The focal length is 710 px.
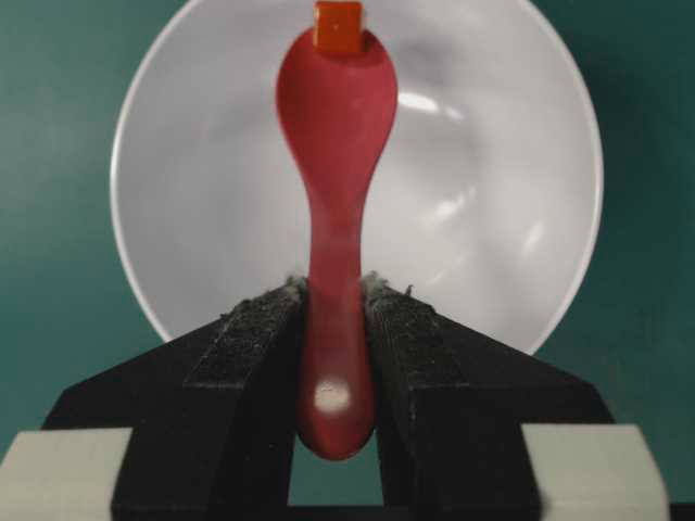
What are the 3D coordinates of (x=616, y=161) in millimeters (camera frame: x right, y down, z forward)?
(108, -43, 279)

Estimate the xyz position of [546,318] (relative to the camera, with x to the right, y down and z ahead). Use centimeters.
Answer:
(6.3, 1.5, 21.9)

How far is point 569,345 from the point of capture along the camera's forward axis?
0.927 ft

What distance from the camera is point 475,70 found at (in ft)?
0.83

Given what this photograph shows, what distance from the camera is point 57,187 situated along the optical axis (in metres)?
0.30

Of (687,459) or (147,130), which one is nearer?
(147,130)

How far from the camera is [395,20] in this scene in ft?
0.83

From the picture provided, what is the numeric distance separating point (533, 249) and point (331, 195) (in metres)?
0.10

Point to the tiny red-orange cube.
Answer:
(337, 25)

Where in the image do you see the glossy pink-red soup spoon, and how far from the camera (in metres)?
[335,163], 0.172 metres

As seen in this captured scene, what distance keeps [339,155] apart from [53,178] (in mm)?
180

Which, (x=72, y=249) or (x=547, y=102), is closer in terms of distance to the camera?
(x=547, y=102)

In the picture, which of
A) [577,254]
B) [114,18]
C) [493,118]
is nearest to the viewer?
[577,254]

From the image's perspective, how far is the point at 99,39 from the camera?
0.30 meters

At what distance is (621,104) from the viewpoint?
278mm

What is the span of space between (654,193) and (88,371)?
24.4 centimetres

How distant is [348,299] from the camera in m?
0.15

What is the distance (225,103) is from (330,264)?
0.397ft

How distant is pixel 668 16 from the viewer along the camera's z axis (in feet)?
0.90
